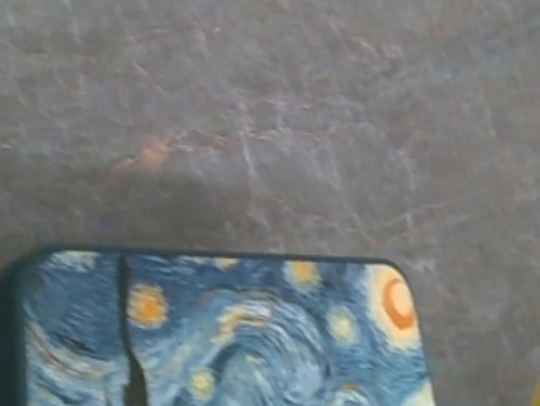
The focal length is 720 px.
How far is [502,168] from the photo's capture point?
574 millimetres

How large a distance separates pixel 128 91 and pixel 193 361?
0.153 metres

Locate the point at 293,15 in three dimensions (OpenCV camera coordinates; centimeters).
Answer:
(1.4, -11.5, 43.4)

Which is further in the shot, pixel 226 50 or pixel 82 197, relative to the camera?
pixel 226 50

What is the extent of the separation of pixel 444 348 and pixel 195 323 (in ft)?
0.864

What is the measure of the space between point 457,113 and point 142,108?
0.303 m

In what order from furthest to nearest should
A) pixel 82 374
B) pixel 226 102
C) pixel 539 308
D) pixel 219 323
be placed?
pixel 539 308 > pixel 226 102 > pixel 219 323 > pixel 82 374

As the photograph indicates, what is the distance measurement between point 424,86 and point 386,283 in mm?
274

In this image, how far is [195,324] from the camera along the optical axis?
0.212m

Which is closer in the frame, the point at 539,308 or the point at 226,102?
the point at 226,102

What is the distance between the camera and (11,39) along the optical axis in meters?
0.282

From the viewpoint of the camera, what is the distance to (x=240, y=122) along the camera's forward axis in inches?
14.55

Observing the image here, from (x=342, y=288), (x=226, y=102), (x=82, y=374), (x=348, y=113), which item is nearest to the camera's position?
(x=82, y=374)

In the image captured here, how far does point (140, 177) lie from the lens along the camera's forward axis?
0.311m

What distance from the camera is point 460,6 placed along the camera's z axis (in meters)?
0.622

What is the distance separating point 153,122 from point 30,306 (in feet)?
0.533

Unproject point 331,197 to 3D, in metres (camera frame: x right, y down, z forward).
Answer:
(0.034, -0.004, 0.407)

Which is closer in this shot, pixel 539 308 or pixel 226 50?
pixel 226 50

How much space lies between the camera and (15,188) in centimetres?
26.5

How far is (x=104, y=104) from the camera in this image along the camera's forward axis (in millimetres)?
308

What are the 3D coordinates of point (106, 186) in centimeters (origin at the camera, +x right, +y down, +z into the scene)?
(-6.9, -0.7, 29.6)

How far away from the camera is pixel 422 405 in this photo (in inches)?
11.06

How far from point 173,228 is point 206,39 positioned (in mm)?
111
